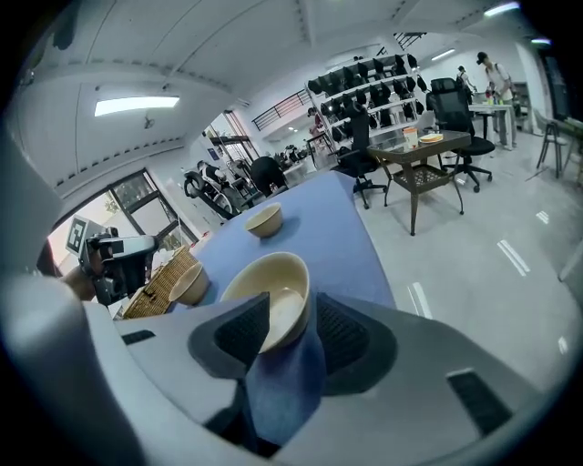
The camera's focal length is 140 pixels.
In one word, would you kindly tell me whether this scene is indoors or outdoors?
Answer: Indoors
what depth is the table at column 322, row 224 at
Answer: 10.8 in
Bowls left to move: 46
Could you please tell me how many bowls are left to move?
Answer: There are 46 bowls left to move.
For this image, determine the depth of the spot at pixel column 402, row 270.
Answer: 30.5 in
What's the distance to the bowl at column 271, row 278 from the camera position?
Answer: 7.0 in
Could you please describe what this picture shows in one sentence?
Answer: A gripper is positioned at a cream-coloured bowl on a blue surface, with more bowls and a wicker basket nearby and a bright room with chairs, tables and shelves behind.
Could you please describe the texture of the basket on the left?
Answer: The basket has a woven, wicker-like texture.
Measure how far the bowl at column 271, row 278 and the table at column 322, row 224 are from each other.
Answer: 6.0 in
